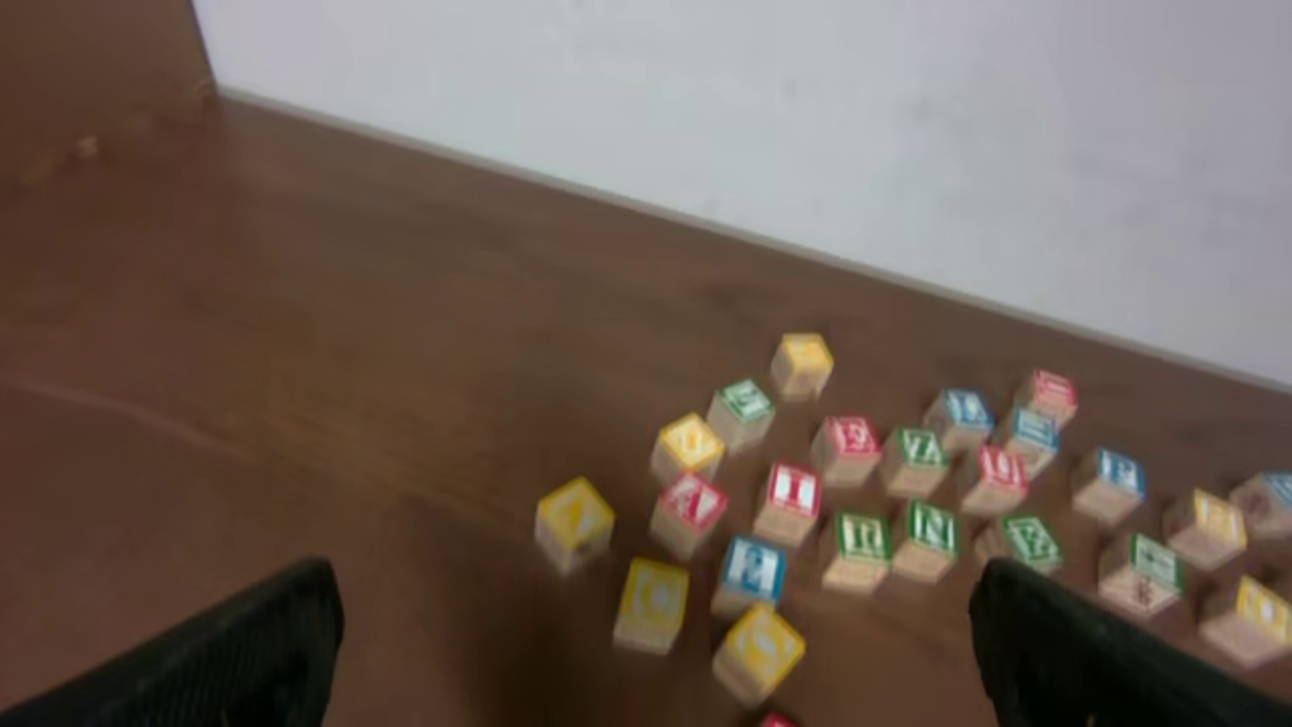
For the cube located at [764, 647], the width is 30 millimetres.
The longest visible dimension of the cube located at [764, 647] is 42 millimetres.
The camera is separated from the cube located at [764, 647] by 308 millimetres.
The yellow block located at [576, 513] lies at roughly 339 millimetres from the camera.
